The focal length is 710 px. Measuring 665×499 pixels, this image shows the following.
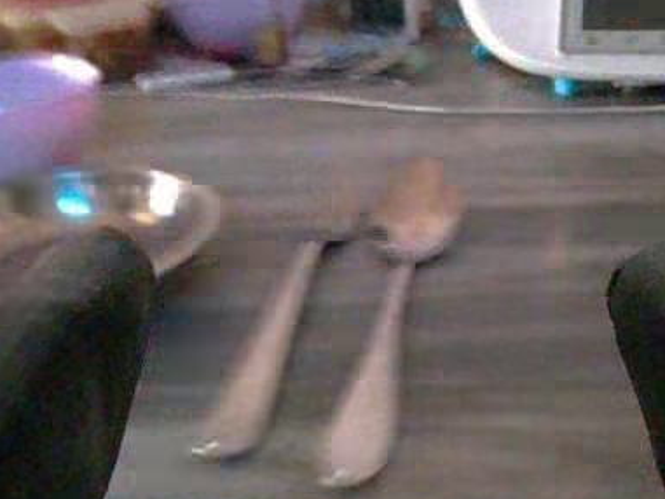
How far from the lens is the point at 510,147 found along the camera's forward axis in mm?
409

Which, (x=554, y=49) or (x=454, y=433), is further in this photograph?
(x=554, y=49)

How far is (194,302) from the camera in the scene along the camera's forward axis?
271 millimetres

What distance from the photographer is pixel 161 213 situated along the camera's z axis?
0.31 metres

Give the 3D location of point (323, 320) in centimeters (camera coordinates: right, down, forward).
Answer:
(-0.3, 2.5, 25.7)

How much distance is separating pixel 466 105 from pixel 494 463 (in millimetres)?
339

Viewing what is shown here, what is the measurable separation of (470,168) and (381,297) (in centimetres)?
13.9

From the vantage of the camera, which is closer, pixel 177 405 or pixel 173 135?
pixel 177 405

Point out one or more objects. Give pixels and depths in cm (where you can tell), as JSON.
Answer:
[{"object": "glass plate", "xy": [37, 243]}, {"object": "spoon", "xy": [384, 327], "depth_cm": 25.1}]

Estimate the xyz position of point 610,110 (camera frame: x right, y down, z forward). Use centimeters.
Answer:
(18.0, -9.1, 45.8)

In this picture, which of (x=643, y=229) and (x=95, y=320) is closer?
(x=95, y=320)

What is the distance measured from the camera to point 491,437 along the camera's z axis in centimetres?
20.2

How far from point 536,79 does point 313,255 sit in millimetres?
322

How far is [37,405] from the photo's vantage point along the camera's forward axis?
65mm

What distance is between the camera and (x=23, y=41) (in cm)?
57.4

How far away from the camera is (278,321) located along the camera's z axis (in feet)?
0.83

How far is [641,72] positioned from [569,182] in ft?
0.53

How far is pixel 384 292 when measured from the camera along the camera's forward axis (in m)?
0.27
